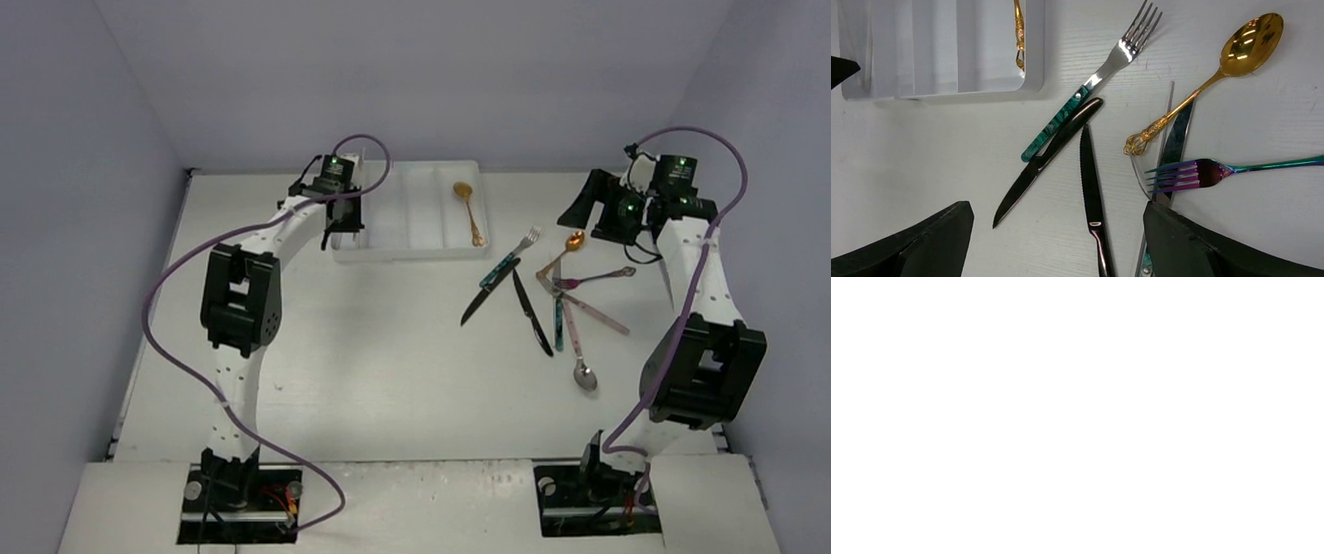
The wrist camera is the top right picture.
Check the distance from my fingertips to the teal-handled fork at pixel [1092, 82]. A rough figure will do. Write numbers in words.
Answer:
twenty-two centimetres
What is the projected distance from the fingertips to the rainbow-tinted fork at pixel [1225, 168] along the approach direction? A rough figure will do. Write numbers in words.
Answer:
ten centimetres
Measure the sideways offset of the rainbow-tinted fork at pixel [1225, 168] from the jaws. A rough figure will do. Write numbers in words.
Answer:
fifteen centimetres to the right
